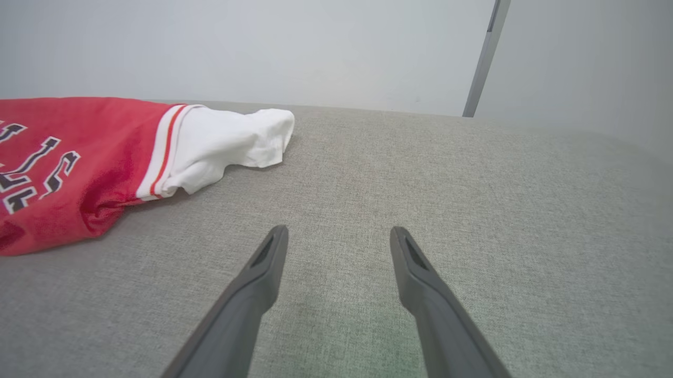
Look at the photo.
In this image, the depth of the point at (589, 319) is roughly 6 in.
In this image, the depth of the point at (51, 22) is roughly 21 in.
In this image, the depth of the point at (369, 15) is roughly 19 in.
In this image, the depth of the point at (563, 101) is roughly 22 in.
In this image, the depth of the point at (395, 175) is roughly 9 in.
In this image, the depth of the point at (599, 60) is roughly 19 in.
